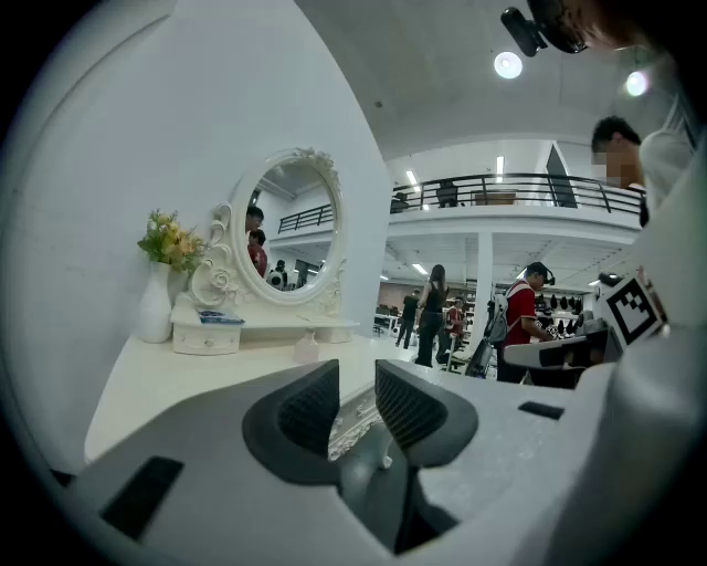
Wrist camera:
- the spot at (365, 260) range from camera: 108.9 centimetres
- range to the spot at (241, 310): 48.8 centimetres
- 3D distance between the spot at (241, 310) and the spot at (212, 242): 23.2 centimetres
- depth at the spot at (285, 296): 61.6 centimetres
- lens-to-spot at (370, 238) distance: 112.6 centimetres
